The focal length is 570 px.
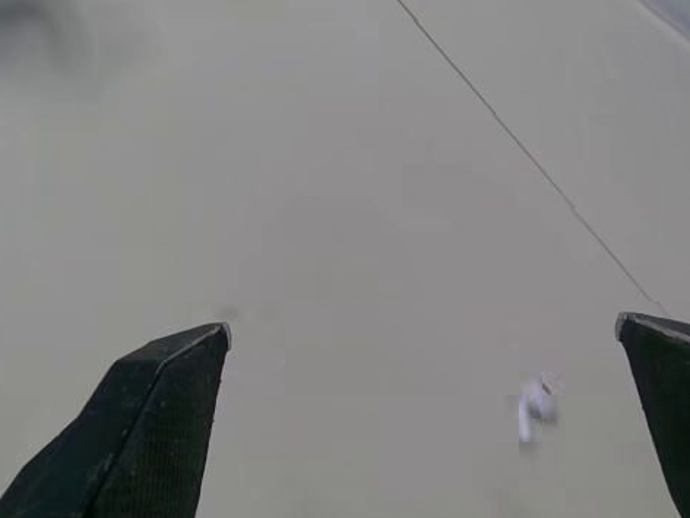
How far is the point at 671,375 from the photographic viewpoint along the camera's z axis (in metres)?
0.08

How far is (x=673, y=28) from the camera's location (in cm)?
46.7

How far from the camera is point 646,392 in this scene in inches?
3.55

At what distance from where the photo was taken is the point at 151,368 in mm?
76

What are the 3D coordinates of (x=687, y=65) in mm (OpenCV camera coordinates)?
(268, -152, 434)

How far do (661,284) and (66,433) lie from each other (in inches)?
12.14

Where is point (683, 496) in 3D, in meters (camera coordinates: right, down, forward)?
(0.048, 0.034, 0.077)

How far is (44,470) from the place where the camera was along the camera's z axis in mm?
61

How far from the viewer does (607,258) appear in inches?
12.07

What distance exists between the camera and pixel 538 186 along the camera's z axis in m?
0.34

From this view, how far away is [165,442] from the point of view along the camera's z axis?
0.239ft

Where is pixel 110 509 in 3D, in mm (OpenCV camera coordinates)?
(-24, 26, 60)

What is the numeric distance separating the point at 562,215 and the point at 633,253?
45 millimetres

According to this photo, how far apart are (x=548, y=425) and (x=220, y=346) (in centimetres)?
17.8

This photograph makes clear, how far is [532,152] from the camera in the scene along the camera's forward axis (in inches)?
13.95
